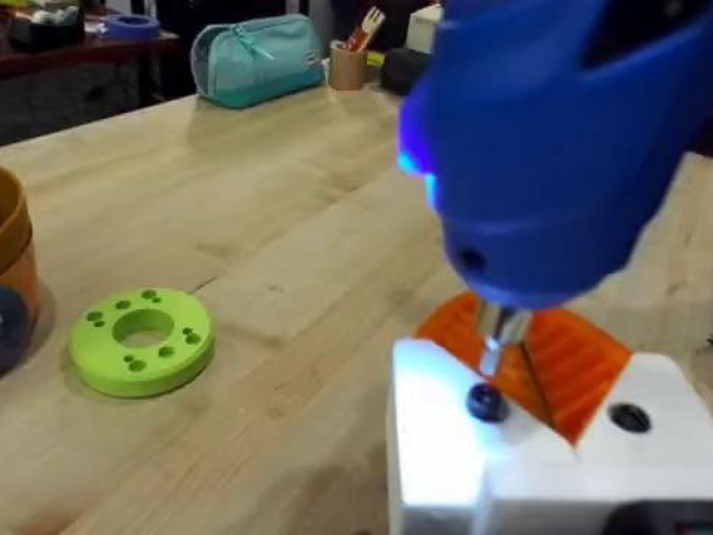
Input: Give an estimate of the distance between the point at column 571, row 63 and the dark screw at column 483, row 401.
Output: 0.054 m
